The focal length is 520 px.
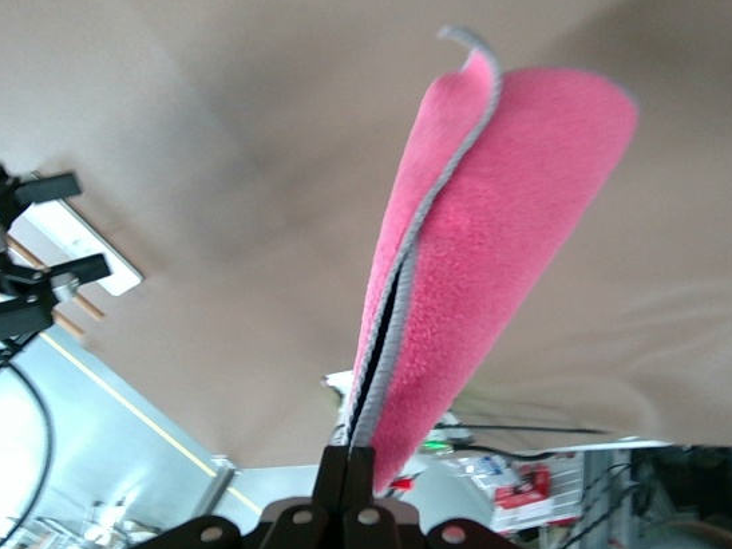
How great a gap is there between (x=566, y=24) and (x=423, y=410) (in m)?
0.42

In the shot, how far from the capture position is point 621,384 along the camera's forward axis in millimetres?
713

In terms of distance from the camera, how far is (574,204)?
0.19 m

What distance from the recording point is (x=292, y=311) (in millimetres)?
858

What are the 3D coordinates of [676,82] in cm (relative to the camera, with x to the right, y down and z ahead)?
(27.7, -17.1, 45.2)

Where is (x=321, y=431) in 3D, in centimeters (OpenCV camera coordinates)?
(-9.3, 33.3, 109.0)

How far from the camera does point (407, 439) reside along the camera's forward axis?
0.17 m

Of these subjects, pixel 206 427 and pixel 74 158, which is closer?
pixel 74 158

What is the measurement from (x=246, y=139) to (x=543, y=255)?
1.793ft

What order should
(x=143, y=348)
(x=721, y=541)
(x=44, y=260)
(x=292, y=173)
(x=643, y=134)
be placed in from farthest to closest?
1. (x=143, y=348)
2. (x=44, y=260)
3. (x=292, y=173)
4. (x=643, y=134)
5. (x=721, y=541)

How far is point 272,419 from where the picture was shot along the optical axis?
112.8 centimetres

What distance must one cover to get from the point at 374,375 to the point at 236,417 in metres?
1.09

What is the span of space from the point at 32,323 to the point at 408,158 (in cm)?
42.3

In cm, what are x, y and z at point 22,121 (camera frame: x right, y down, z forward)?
(-50.8, -22.6, 78.5)

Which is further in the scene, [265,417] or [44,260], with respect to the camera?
[265,417]

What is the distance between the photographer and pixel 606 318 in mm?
646

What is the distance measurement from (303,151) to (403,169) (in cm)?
46.1

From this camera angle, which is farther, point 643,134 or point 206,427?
point 206,427

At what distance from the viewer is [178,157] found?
72.4 centimetres

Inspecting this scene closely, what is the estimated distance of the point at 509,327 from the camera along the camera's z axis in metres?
0.71

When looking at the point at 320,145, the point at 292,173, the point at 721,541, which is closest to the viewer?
the point at 721,541

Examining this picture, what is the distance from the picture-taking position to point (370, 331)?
0.561ft

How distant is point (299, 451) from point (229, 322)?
0.42 metres
